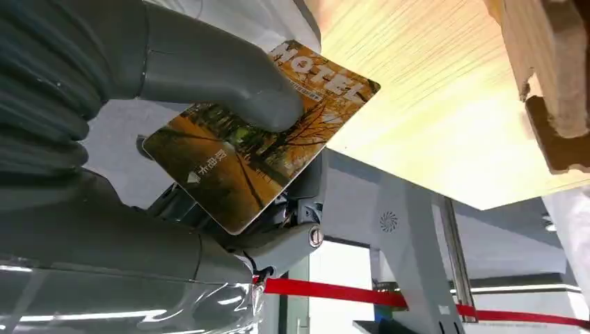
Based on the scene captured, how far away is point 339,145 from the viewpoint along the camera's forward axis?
0.277m
